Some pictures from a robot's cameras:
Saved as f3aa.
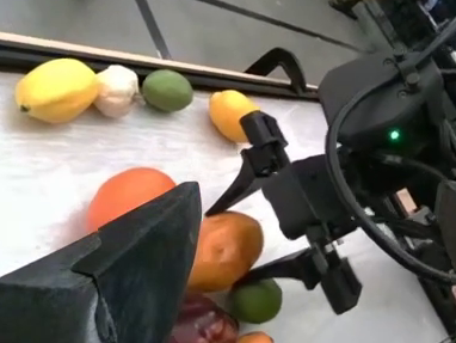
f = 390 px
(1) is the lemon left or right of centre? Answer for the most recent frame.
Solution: Left
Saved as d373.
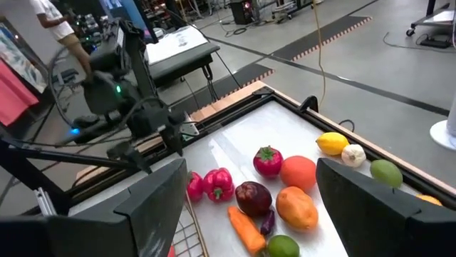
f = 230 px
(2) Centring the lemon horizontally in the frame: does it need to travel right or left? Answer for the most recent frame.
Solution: Left
